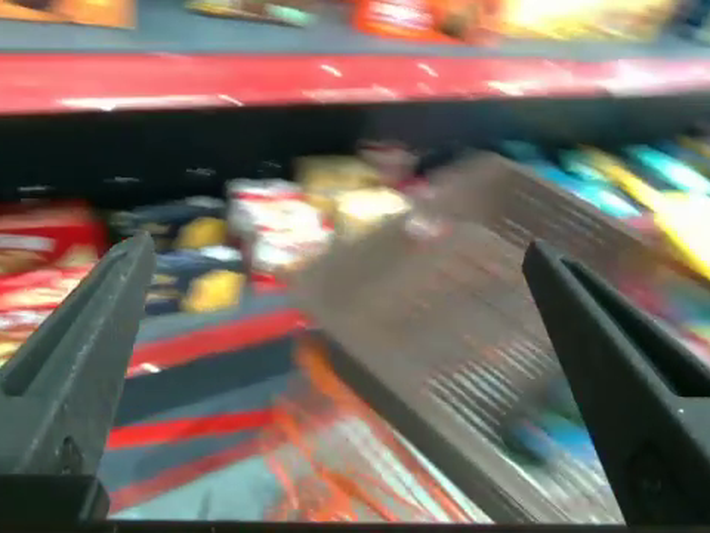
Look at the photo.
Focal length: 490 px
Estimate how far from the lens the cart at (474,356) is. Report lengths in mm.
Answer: 458 mm
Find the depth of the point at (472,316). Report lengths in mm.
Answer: 492 mm
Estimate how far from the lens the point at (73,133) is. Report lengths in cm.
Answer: 66 cm
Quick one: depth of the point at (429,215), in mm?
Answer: 479 mm
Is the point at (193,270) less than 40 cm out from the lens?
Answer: No
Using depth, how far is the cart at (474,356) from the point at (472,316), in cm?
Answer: 5 cm
